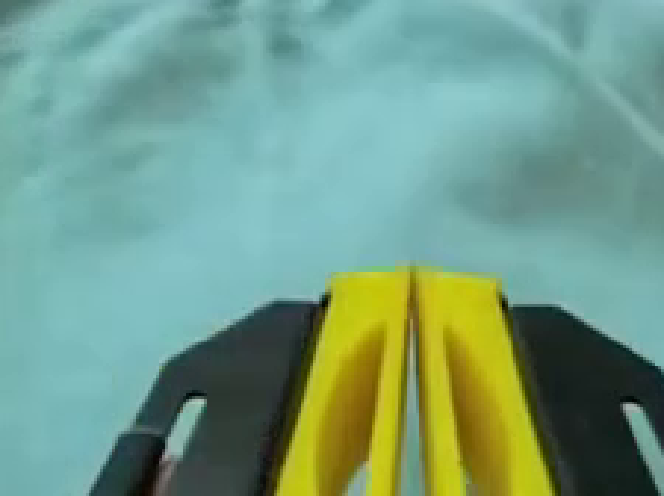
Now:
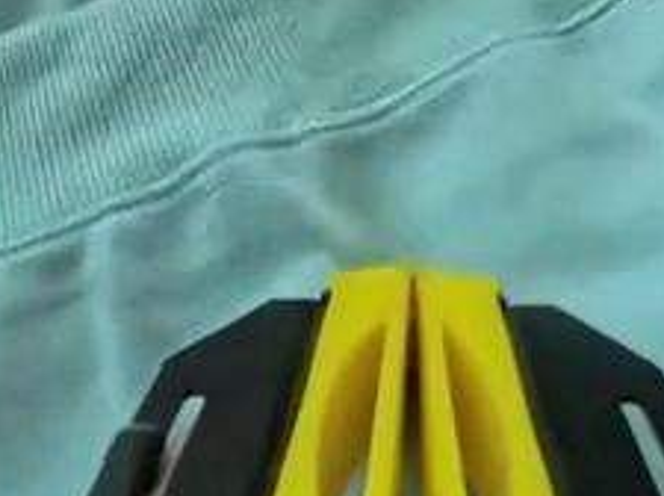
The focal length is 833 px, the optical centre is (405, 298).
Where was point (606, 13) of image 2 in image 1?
out of view
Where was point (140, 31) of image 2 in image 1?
out of view
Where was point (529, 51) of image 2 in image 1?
out of view
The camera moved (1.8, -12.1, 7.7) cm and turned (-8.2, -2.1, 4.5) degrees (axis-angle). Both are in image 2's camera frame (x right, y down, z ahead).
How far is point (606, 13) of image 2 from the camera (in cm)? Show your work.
Same point in image 1: out of view, so can't triangulate
Depth ≈ 20.2 cm
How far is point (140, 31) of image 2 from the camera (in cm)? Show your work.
Same point in image 1: out of view, so can't triangulate
Depth ≈ 19.5 cm
